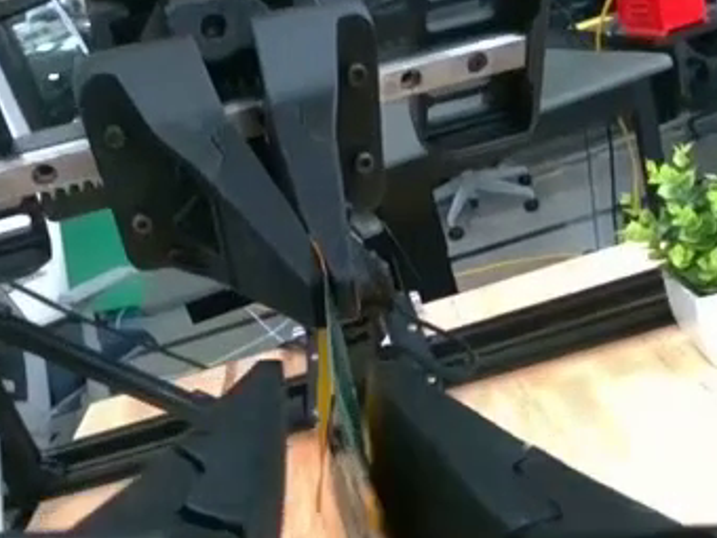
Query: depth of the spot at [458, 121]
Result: Approximately 8.7in.
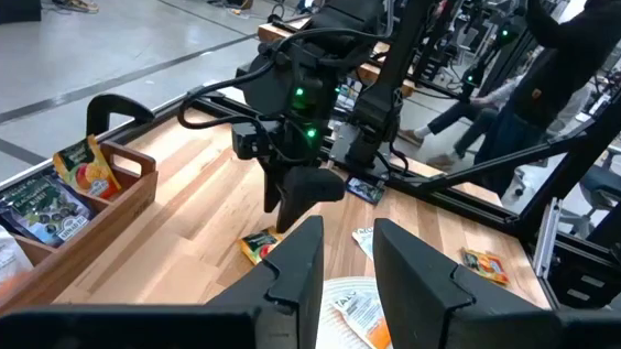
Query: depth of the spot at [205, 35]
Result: Approximately 153.0in.
